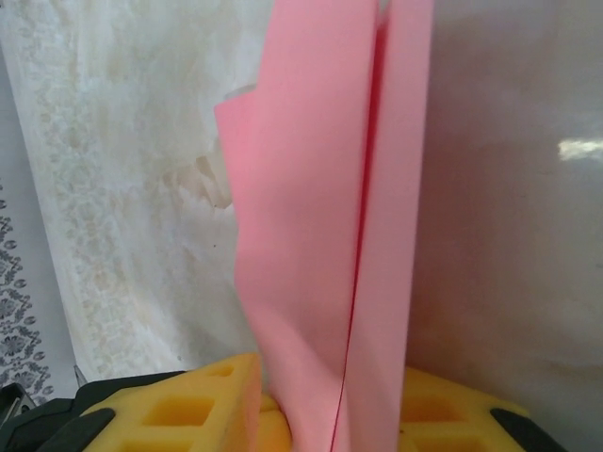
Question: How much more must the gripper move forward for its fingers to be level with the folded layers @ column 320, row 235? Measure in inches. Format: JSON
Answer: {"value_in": 0.3}

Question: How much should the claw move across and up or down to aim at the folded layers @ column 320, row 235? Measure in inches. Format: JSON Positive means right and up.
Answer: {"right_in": 0.1, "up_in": 1.3}

